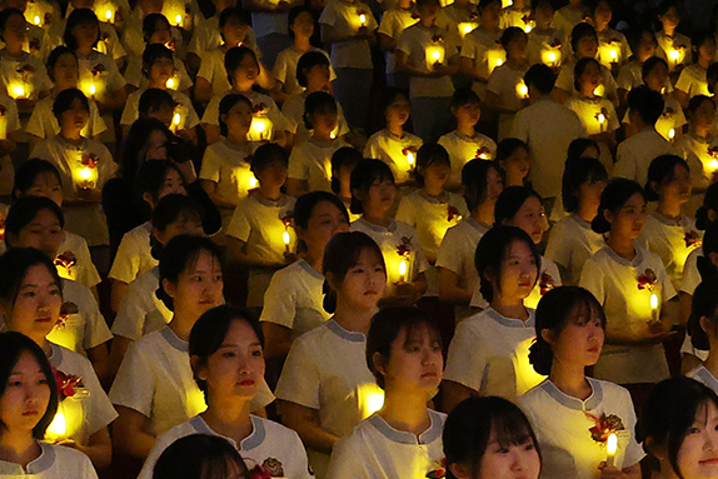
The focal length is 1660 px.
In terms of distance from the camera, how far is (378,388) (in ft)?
15.2

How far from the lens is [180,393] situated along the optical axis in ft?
14.9

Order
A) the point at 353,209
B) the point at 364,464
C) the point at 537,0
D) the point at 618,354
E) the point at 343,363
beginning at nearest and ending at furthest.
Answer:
the point at 364,464
the point at 343,363
the point at 618,354
the point at 353,209
the point at 537,0

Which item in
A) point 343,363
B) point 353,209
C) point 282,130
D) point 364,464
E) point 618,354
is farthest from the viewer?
point 282,130

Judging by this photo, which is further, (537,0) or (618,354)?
(537,0)

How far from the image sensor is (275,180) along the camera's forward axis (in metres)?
6.86

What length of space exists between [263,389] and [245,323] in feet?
1.93

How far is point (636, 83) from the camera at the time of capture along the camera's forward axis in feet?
33.9

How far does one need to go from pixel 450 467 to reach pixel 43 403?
955 mm

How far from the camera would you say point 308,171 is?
25.8 feet

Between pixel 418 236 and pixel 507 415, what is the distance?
4.14 meters

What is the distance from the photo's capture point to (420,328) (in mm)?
3844

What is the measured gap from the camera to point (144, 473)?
12.0ft

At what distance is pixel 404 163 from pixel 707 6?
7.44 m

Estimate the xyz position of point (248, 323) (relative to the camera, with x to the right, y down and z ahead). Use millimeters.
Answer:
(-257, 195, 3863)

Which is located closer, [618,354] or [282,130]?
[618,354]

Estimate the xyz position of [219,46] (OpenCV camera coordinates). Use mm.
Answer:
(-835, -1153, 10065)

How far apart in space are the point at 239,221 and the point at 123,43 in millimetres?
3719

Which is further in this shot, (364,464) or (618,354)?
(618,354)

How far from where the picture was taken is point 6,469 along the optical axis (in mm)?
3546

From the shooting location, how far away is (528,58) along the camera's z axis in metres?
10.3

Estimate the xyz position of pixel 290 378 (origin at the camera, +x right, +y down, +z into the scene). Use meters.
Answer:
(-0.19, 0.39, 4.65)

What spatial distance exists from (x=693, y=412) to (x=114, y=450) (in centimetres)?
217
